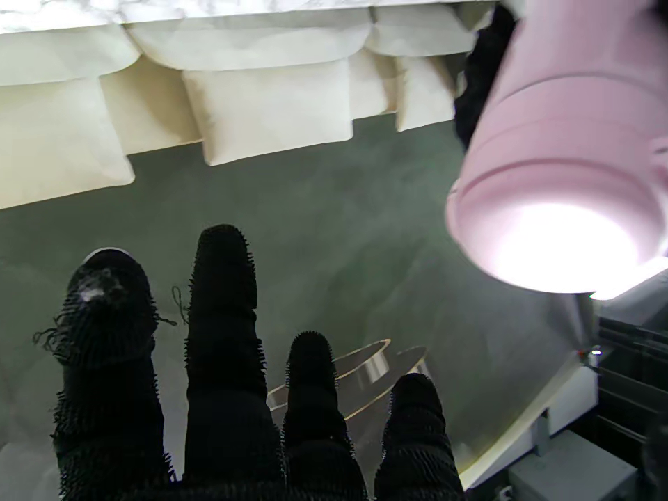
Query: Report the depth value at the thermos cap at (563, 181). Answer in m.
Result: 0.110
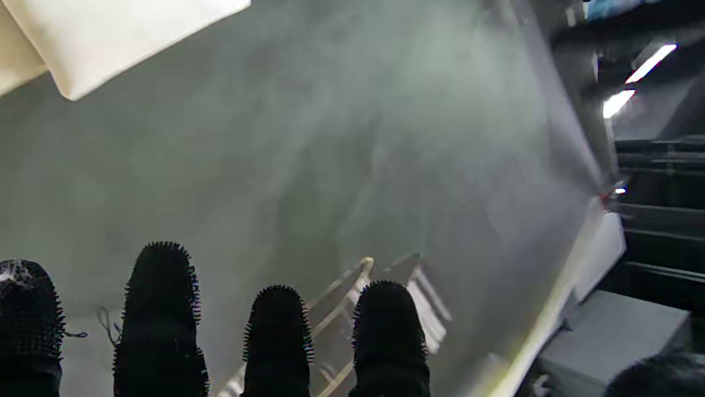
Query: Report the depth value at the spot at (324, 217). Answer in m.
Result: 0.793
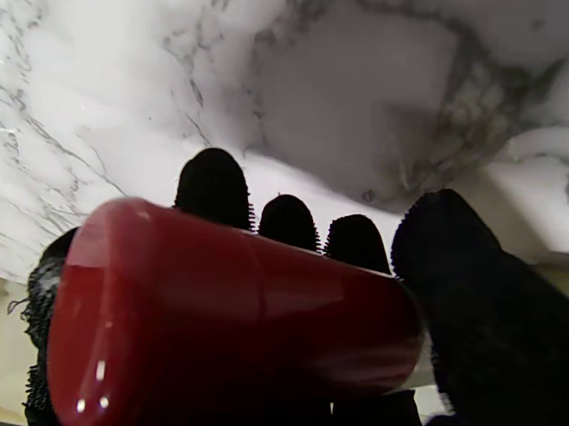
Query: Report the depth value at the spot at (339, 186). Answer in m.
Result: 0.150
